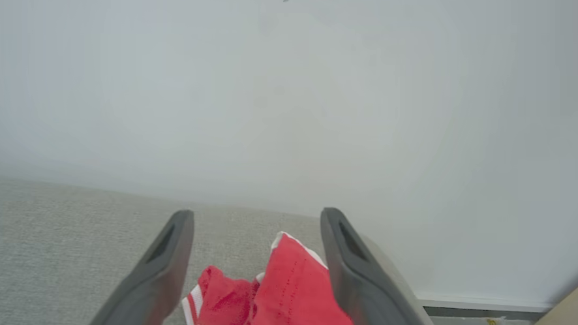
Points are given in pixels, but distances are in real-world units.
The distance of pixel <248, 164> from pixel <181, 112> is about 113 millimeters.
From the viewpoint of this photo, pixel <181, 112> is 385 millimeters away.
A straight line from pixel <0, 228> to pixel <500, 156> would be 614 millimeters long.
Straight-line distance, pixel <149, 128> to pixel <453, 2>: 385 millimeters.
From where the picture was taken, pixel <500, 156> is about 520 millimeters away.
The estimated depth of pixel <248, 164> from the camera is 442 millimeters.
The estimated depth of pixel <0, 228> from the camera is 188 millimeters.
